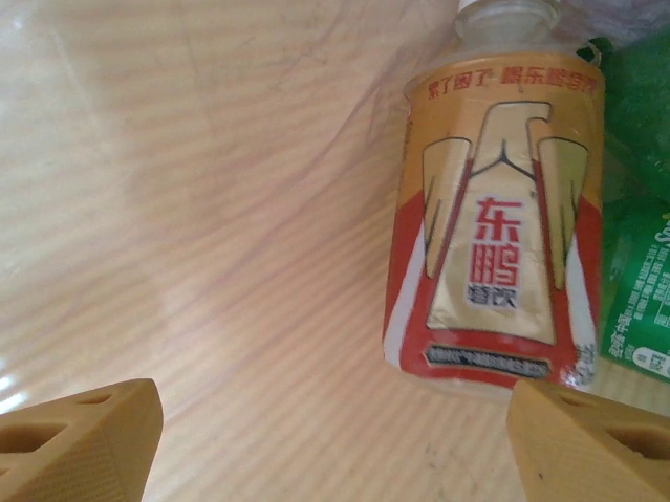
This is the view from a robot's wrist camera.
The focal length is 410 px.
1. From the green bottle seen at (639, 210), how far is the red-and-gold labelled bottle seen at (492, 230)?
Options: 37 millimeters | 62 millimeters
62 millimeters
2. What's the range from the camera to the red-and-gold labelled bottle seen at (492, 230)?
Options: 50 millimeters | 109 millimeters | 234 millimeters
109 millimeters
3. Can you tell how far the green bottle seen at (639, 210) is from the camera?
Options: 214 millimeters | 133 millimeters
133 millimeters
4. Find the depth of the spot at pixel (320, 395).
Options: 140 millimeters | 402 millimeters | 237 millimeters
140 millimeters
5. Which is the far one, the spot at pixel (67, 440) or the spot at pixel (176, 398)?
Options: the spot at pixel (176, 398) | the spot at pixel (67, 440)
the spot at pixel (176, 398)
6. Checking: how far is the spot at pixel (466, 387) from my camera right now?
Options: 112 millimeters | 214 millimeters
112 millimeters
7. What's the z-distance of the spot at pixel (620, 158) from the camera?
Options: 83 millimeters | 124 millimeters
124 millimeters
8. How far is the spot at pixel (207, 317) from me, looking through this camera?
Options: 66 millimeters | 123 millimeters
123 millimeters
